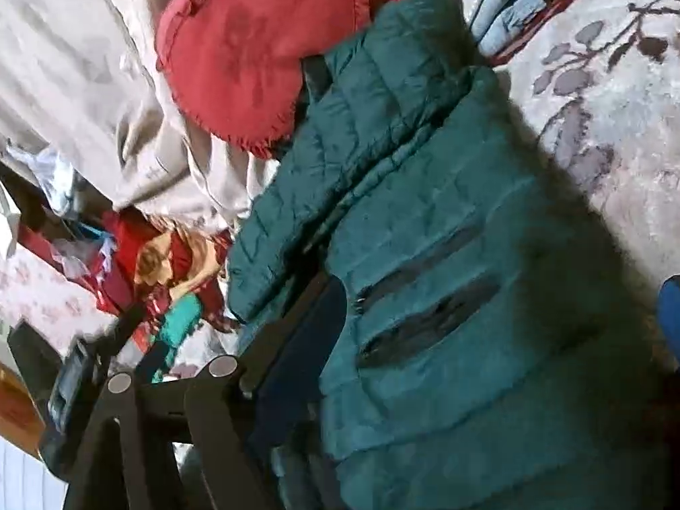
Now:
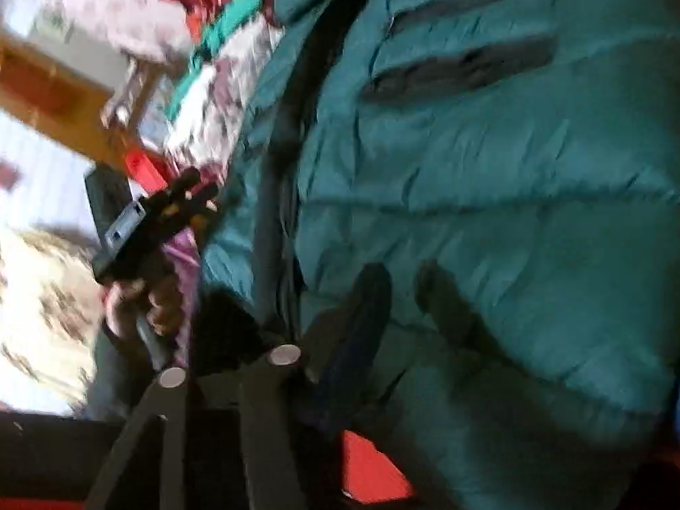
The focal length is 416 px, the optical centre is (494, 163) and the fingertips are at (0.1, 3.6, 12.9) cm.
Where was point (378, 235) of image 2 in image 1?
[422, 457]
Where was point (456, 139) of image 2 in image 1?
[456, 367]
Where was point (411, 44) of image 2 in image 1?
[385, 313]
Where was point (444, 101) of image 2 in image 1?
[432, 347]
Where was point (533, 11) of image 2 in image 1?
[471, 259]
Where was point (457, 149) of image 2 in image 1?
[459, 372]
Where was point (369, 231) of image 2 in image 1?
[414, 458]
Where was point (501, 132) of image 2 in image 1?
[488, 347]
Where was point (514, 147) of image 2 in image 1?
[502, 351]
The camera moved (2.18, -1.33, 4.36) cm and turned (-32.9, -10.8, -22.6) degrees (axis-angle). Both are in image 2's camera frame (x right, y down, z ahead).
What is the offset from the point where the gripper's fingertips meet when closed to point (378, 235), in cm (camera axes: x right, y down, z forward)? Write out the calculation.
Match in image 1: (422, 457)
Lens distortion: too large to triangulate
Depth by eye ≈ 15.7 cm
Right of the camera = (x - centre x) · depth / focal length = (378 - 494) · 15.7 / 416 = -4.4 cm
Down from the camera = (y - centre y) · depth / focal length = (235 - 163) · 15.7 / 416 = 2.7 cm
From the fingertips = (right, down, depth) - fingertips = (-4.4, 2.7, 15.7) - (0.1, 3.6, 12.9) = (-4.5, -0.9, 2.8) cm
Would closing now pinch that exact spot? no
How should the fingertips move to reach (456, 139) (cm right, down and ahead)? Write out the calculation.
Match in image 1: (456, 367)
Lens distortion: too large to triangulate
Depth by eye ≈ 14.2 cm
Right of the camera = (x - centre x) · depth / focal length = (456 - 494) · 14.2 / 416 = -1.3 cm
Down from the camera = (y - centre y) · depth / focal length = (139 - 163) · 14.2 / 416 = -0.8 cm
From the fingertips = (right, down, depth) - fingertips = (-1.3, -0.8, 14.2) - (0.1, 3.6, 12.9) = (-1.4, -4.4, 1.3) cm
Would closing now pinch that exact spot? no
